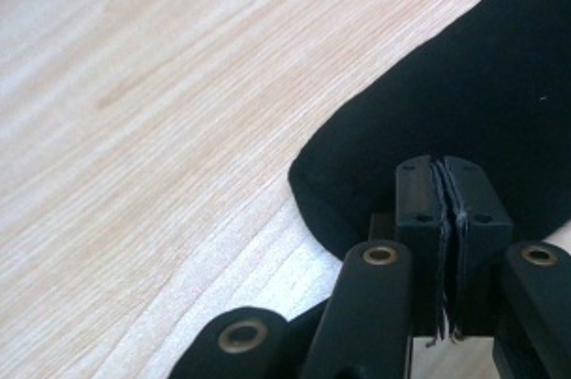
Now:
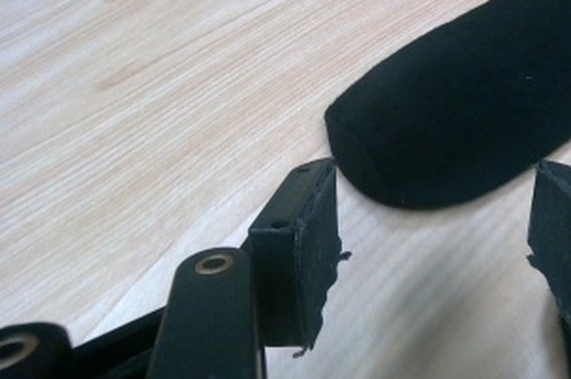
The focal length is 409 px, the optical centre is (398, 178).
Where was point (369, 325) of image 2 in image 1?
hidden
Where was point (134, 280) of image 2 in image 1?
[133, 318]
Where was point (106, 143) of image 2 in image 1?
[105, 166]
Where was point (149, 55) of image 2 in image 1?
[146, 65]
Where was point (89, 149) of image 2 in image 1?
[89, 173]
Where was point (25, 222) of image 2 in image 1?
[30, 256]
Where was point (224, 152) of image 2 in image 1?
[223, 170]
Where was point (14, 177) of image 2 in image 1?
[20, 207]
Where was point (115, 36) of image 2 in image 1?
[114, 47]
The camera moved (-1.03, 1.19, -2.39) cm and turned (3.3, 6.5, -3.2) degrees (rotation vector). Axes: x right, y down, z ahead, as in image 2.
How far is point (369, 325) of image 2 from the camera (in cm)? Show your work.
Same point in image 1: hidden, so can't triangulate
Depth by eye ≈ 13.2 cm
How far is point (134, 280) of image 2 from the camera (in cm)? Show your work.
Same point in image 1: (133, 318)
Lens distortion: small
Without the rotation = (133, 318) rotated by (-3.3, -6.5, 3.2) degrees = (45, 341)
Disparity in x = 45 - 134 = -89 px
Pixels from centre = 45 - 398 = -353 px
Depth = (focal length * move right - pixels from centre * move ahead) / disparity = (409 * (-1.03) - (-353) * (-2.39)) / (-89) = (-421.27 - 843.67) / (-89) = -1264.94 / (-89) = 14.2 cm
